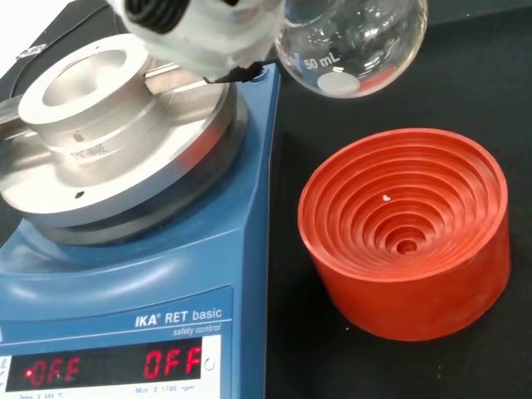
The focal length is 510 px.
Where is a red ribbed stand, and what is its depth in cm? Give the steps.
Location: (403, 218)
Endpoints: (400, 130), (407, 340)
Apparent span = √((407 - 400)² + (340 - 130)²) = 210 px
Real span ≈ 10.6 cm
Distance = focal length × real span / apparent span = 510 × 10.6 / 210 = 25.7 cm
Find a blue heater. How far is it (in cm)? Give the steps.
Location: (134, 261)
Endpoints: (24, 215), (267, 227)
Apparent span = √((267 - 24)² + (227 - 215)²) = 243 px
Real span ≈ 12.4 cm
Distance = focal length × real span / apparent span = 510 × 12.4 / 243 = 26.0 cm
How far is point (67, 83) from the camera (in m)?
0.286
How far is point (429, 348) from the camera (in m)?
0.232
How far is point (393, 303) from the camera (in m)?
0.219
